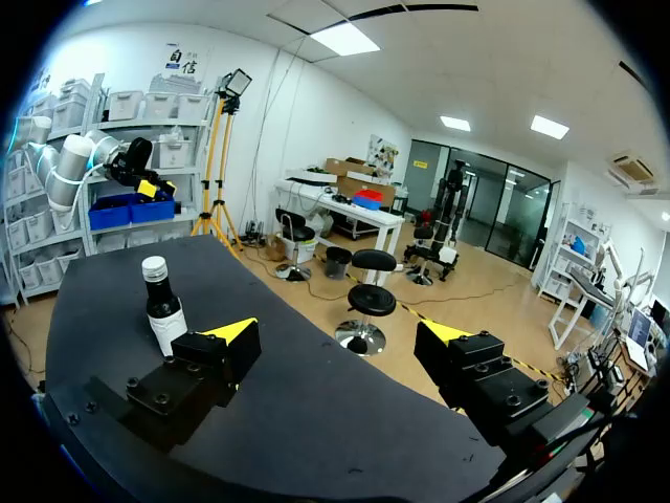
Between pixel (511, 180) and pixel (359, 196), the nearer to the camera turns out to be pixel (359, 196).
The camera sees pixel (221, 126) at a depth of 1.7m.
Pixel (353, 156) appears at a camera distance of 3.4m.
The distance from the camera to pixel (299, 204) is 2.5m.
